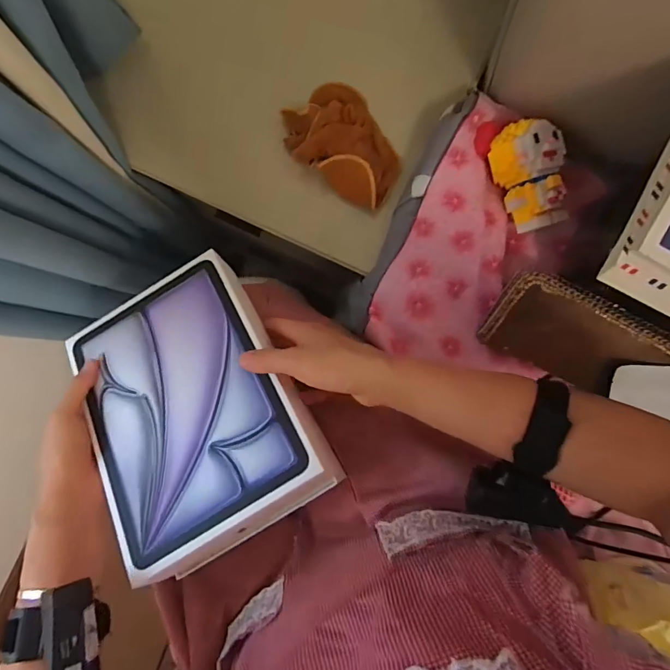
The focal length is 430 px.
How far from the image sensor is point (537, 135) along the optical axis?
1.440 feet

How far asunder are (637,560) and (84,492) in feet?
1.845

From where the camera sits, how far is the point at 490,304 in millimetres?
499

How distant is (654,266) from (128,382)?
0.455 meters

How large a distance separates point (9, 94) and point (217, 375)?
0.325m

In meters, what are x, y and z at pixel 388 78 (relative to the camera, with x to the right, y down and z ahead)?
(0.082, -0.393, 0.662)

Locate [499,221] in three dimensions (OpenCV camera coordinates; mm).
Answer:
(183, -126, 483)

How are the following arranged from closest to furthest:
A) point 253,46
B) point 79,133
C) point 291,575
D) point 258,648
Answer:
point 258,648 < point 291,575 < point 79,133 < point 253,46

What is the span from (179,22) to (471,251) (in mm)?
547

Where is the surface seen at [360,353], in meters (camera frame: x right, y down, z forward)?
(0.021, 0.015, 0.352)

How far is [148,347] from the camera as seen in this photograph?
0.442 meters

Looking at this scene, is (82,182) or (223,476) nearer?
(223,476)

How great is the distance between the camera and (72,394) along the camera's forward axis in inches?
16.56

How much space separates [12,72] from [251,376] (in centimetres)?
35.2

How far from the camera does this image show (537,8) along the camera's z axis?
56.3 cm

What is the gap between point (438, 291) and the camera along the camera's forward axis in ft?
1.608

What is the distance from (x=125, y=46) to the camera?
0.547 meters

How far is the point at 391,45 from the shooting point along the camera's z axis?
0.644m

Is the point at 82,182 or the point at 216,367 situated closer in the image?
the point at 216,367

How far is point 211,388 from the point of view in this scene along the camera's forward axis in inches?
16.25

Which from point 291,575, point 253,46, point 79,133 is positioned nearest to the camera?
point 291,575

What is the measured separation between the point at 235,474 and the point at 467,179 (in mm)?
380

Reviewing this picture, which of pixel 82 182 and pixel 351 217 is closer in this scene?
pixel 82 182
